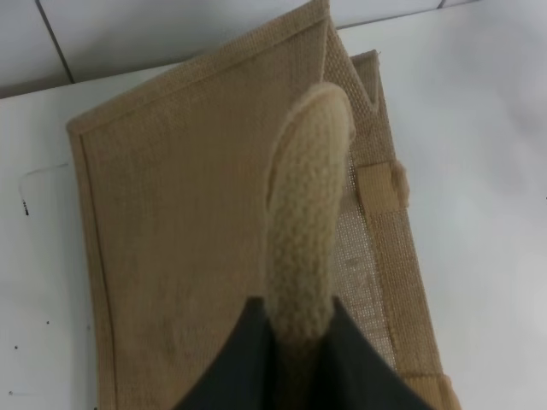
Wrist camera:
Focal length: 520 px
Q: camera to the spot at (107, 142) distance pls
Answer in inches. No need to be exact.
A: approximately 18 in
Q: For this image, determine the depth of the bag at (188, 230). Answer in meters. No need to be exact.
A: approximately 0.42 m
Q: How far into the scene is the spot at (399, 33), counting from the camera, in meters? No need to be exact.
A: approximately 0.54 m
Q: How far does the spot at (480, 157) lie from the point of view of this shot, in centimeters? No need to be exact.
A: approximately 52 cm
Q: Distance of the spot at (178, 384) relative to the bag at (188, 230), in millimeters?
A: approximately 123 mm
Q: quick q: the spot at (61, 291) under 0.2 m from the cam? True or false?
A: false
